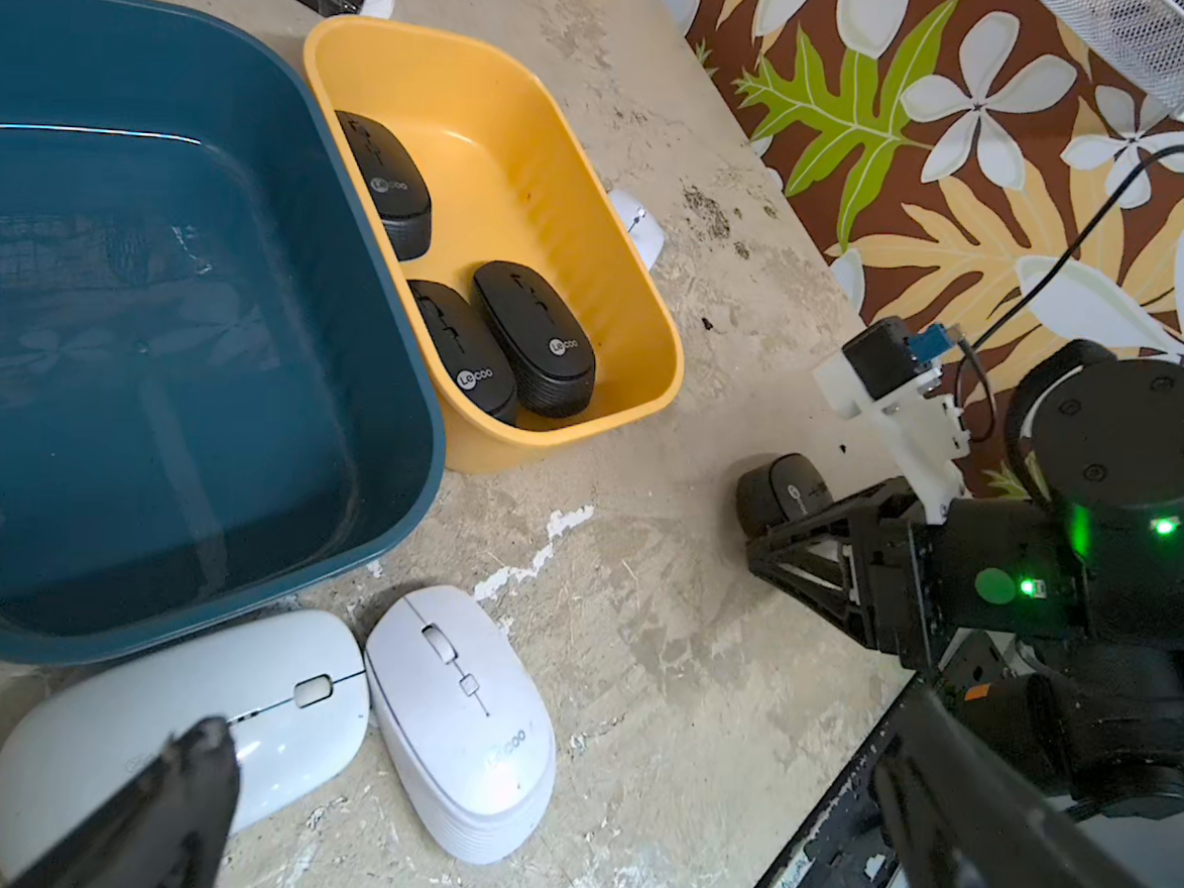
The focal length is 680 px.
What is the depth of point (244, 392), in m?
0.30
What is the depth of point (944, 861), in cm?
8.6
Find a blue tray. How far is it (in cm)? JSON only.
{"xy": [139, 412], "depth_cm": 27.0}
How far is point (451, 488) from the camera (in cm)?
33.6
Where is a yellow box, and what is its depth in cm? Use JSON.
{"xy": [462, 105], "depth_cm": 44.5}
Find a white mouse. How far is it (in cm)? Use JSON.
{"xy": [456, 697], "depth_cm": 26.1}
